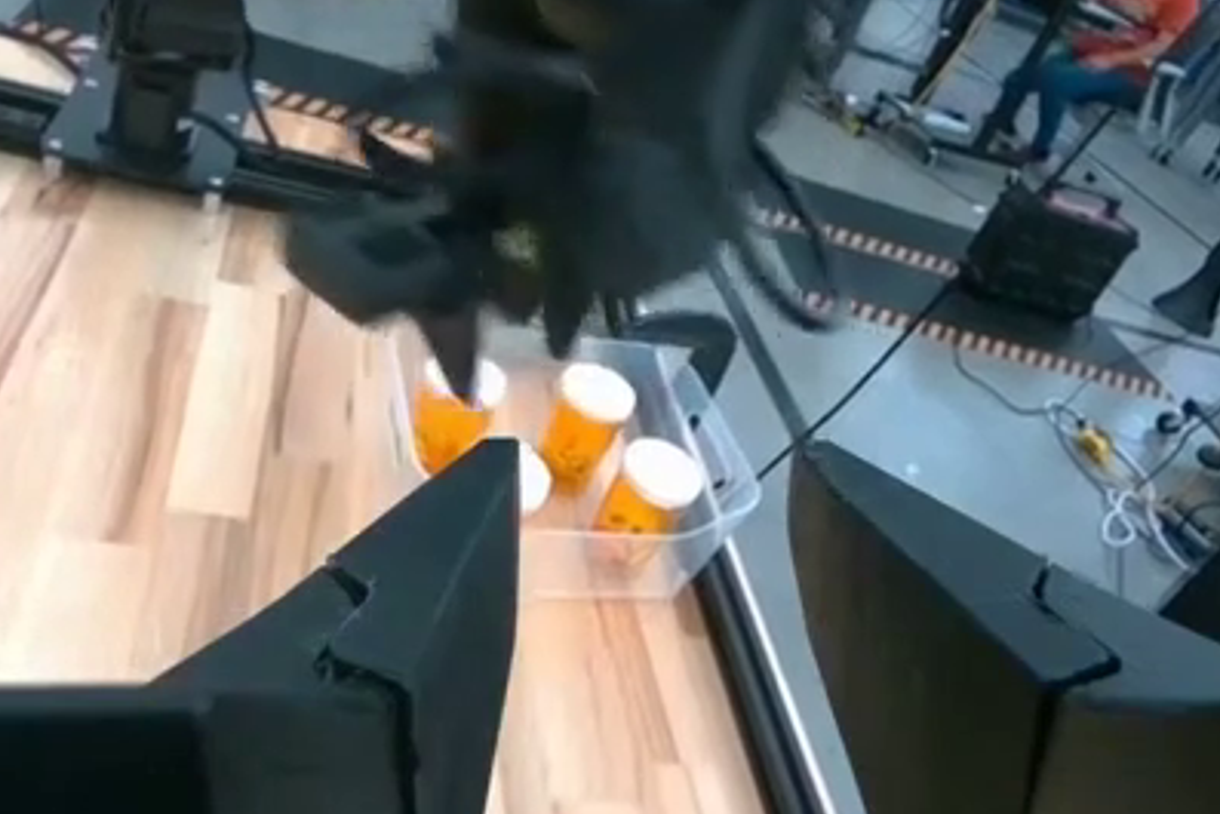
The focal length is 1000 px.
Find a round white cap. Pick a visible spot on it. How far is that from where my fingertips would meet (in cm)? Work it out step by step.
Where the fingertips would meet: pixel (669, 477), depth ≈ 10.9 cm
Round white cap: pixel (597, 391), depth ≈ 58.7 cm
Forward = object depth - fingertip depth = 58.7 - 10.9 = 47.8 cm
Right of the fingertips ≈ 0.4 cm
Down from the fingertips ≈ 3.1 cm
Distance = √(forward² + right² + down²) = √(47.8² + 0.4² + 3.1²) = 47.9 cm
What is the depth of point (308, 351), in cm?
63.1
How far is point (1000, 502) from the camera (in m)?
2.51
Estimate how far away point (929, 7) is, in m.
5.03
